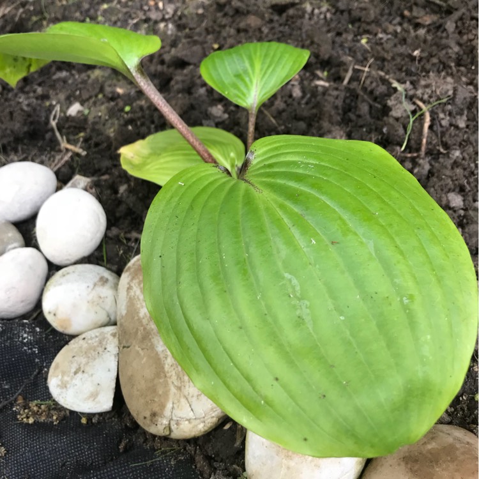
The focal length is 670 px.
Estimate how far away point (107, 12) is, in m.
0.559
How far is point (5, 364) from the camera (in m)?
0.414
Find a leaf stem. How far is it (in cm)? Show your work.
Pixel: (171, 115)
Edges: (133, 70), (212, 162)
Apparent span = √((212 - 133)² + (162 - 70)²) = 121 px
Physical span ≈ 7.2 cm
Depth = focal length × physical span / apparent span = 670 × 7.2 / 121 = 39.9 cm
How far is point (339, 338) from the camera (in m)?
0.290
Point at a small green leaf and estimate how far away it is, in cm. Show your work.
Pixel: (179, 153)
Edges: (121, 161), (243, 145)
Apparent span = √((243 - 121)² + (161 - 145)²) = 123 px
Physical span ≈ 8.1 cm
Depth = focal length × physical span / apparent span = 670 × 8.1 / 123 = 44.1 cm
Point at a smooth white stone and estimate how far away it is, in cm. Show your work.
Pixel: (156, 371)
Edges: (120, 278), (185, 437)
Apparent span = √((185 - 120)² + (437 - 278)²) = 172 px
Physical span ≈ 9.7 cm
Depth = focal length × physical span / apparent span = 670 × 9.7 / 172 = 37.8 cm
